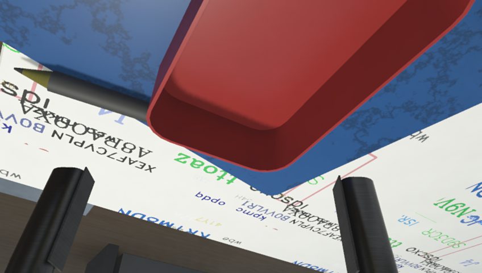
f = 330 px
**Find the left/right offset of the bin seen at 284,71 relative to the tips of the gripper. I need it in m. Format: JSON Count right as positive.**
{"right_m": 0.04}

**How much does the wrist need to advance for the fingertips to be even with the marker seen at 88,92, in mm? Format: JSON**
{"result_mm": 137}

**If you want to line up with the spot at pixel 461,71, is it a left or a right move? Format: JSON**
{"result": "right"}

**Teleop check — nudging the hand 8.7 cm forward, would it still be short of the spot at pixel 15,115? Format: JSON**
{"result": true}

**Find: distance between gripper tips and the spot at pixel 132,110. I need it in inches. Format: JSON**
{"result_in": 7}

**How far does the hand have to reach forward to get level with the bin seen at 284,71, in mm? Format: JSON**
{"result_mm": 152}

